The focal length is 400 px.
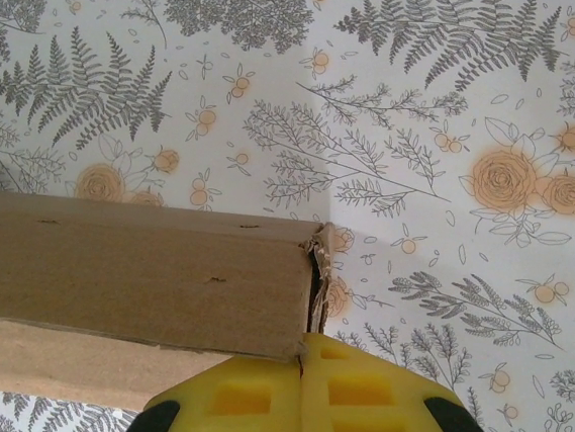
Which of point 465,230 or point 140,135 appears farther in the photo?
point 140,135

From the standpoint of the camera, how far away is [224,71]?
0.980ft

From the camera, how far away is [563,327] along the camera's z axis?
0.245m

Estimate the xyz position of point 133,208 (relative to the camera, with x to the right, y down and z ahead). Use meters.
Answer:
(-0.111, -0.005, 0.286)

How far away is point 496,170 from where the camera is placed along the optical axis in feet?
0.859

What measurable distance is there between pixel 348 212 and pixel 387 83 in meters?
0.098

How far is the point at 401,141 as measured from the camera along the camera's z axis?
0.897 ft

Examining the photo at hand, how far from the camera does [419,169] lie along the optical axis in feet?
0.884

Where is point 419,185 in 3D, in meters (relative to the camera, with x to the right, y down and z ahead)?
(0.091, -0.021, 0.268)

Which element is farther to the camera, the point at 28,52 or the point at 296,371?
the point at 28,52

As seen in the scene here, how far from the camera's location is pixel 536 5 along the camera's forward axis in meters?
0.272

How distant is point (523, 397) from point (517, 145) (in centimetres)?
16.2

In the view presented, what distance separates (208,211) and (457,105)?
19.2 cm

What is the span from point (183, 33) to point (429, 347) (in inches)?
11.51

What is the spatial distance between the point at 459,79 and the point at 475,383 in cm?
20.4

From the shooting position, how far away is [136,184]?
11.71 inches

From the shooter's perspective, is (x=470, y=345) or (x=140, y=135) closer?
(x=470, y=345)

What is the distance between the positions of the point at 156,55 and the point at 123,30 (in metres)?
0.037

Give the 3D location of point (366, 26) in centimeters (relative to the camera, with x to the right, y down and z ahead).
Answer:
(5.9, -14.1, 28.7)

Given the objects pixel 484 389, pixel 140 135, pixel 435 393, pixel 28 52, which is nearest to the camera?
pixel 435 393

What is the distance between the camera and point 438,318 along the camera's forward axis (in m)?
0.256

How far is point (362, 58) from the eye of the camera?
285 mm

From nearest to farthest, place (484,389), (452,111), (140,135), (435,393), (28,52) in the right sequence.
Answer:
(435,393), (484,389), (452,111), (140,135), (28,52)
